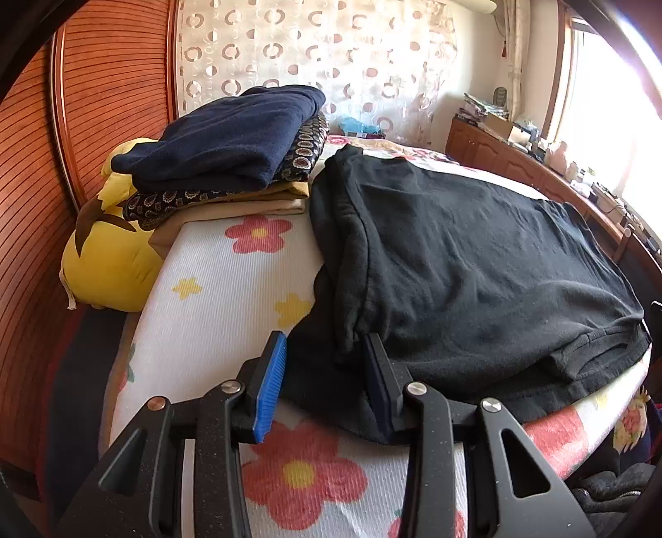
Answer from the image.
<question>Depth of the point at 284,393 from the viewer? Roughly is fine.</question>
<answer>4 inches</answer>
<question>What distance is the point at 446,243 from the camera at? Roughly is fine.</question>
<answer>7 inches</answer>
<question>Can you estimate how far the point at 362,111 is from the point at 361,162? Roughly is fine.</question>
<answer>73 inches</answer>
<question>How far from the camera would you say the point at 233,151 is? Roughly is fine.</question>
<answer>6 inches</answer>
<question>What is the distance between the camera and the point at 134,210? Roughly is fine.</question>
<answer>7 inches</answer>
